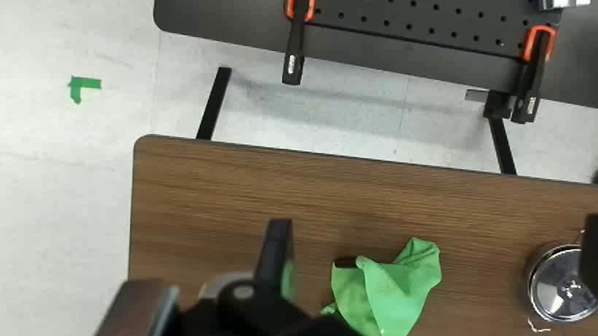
[request] Where in the image can you see a green towel?
[reply] (398, 290)
